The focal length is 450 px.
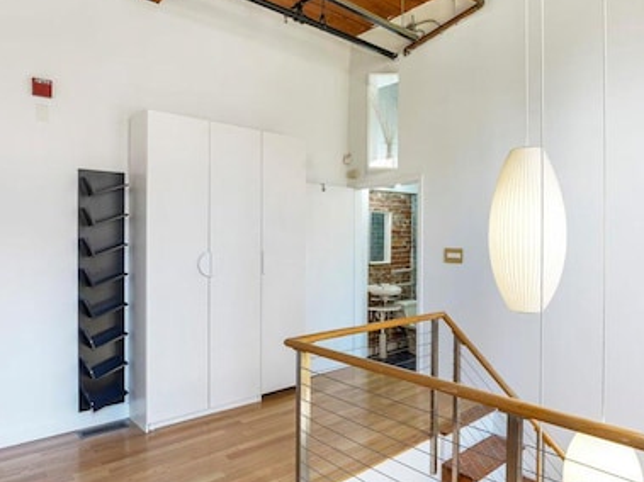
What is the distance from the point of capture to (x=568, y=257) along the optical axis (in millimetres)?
3464

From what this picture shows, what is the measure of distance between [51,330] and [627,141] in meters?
4.42

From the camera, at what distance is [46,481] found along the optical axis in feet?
9.21

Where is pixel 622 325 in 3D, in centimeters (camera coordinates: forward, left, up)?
(324, -214, -59)

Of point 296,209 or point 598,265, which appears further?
point 296,209

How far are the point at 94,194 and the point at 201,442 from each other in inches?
79.8

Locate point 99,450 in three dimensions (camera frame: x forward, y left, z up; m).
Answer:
(3.19, 1.56, -1.46)

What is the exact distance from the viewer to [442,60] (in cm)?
434

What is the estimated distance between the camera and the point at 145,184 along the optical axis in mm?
3431

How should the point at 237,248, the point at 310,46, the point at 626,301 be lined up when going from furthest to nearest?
the point at 310,46, the point at 237,248, the point at 626,301

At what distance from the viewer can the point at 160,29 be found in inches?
151

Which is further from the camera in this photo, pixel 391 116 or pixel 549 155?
pixel 391 116

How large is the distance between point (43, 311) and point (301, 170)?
2462mm

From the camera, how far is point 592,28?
3.38 metres

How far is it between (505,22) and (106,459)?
4624mm

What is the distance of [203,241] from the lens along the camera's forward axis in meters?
3.72

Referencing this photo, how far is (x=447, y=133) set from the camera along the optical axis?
4271 mm

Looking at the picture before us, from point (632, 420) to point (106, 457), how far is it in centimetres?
365

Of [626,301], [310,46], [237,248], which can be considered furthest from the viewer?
[310,46]

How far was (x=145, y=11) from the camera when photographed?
3727 millimetres

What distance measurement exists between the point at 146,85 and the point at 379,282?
3902 millimetres

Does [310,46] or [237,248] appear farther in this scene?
[310,46]

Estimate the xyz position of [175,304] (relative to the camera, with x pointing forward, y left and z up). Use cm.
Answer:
(358, 116, -50)
